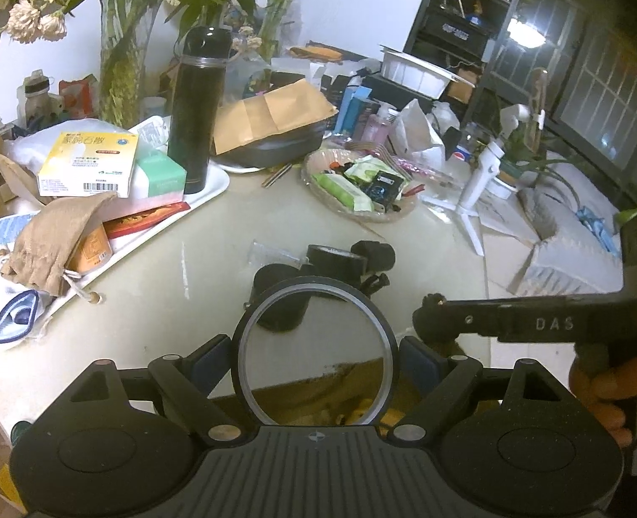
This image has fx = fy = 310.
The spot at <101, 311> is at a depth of 9.9 inches.
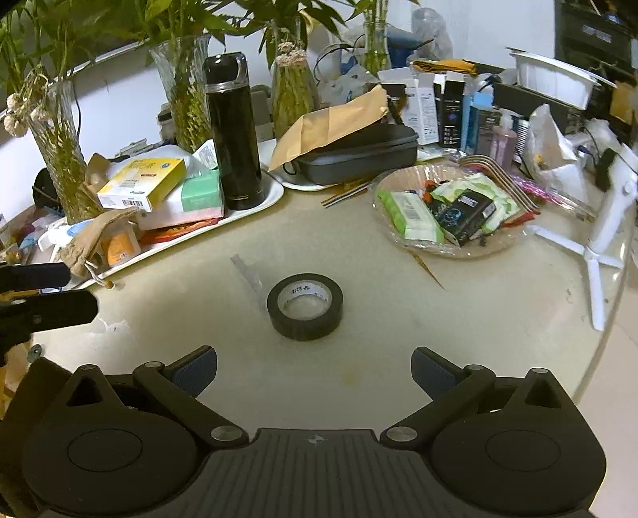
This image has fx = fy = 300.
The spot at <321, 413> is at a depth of 8.7 inches.
